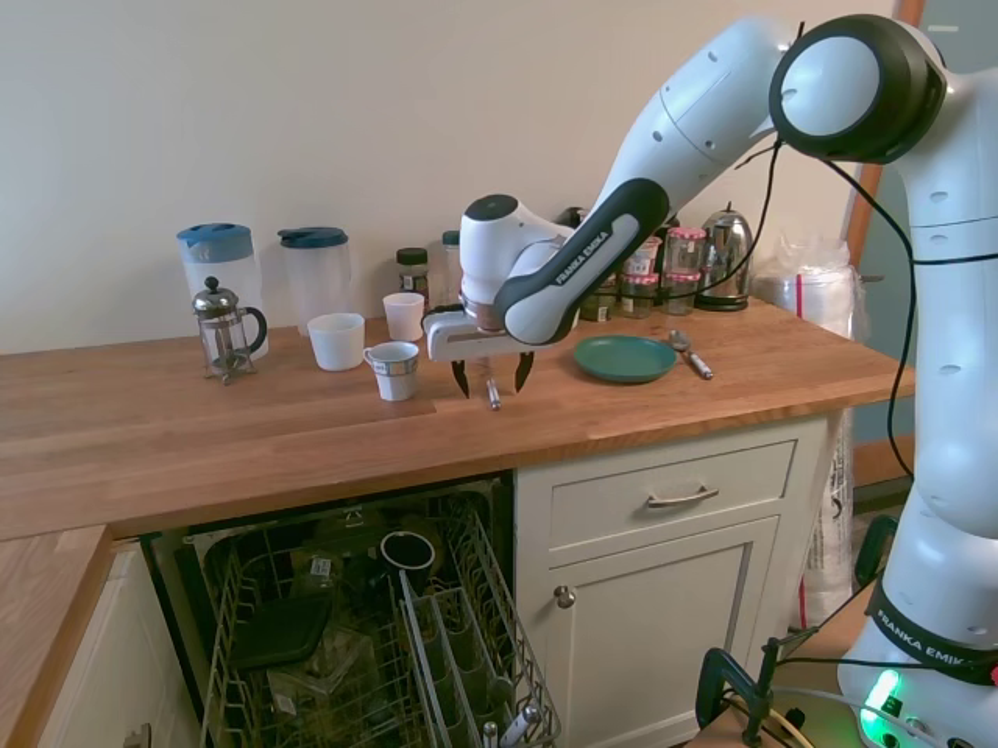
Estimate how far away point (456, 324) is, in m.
0.906
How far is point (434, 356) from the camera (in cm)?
94.1
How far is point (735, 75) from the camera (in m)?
0.559
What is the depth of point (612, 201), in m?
0.642
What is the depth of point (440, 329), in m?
0.906
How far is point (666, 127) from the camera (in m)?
0.614
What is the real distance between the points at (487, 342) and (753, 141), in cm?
46.2
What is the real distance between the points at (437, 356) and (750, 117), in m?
0.533
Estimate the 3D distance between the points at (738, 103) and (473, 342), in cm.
48.9
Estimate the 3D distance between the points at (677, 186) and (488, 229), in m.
0.242
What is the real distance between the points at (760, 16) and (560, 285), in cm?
31.2
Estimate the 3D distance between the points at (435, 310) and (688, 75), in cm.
45.3
